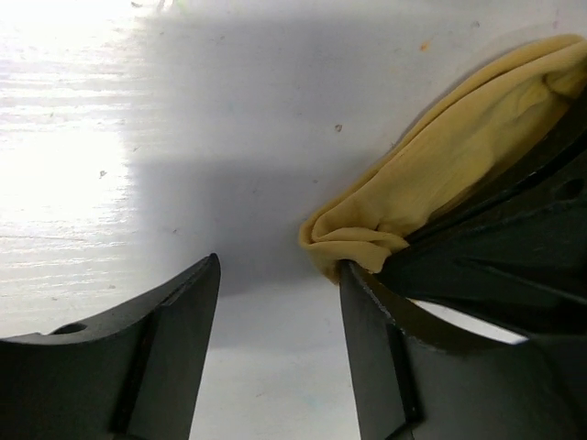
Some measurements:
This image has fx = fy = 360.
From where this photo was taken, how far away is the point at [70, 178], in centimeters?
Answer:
12.5
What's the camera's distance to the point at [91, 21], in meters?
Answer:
0.107
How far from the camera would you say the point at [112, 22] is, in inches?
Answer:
4.3
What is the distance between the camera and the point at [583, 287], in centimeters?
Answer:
12.7
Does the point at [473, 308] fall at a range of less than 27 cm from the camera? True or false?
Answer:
True.
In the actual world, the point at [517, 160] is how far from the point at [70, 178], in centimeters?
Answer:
16.7
